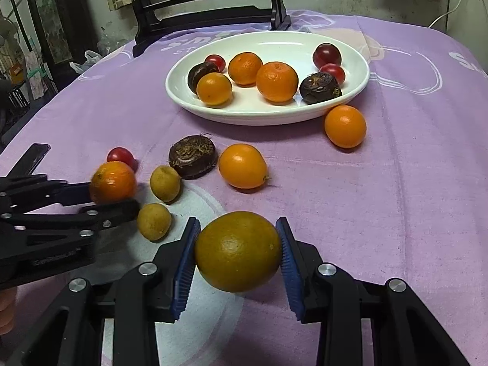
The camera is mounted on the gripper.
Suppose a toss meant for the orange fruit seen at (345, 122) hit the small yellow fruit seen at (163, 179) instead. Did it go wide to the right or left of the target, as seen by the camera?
left
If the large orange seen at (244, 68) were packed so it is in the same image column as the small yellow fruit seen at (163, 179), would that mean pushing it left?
yes
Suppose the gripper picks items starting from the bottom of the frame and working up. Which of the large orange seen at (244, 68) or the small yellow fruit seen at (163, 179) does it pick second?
the large orange
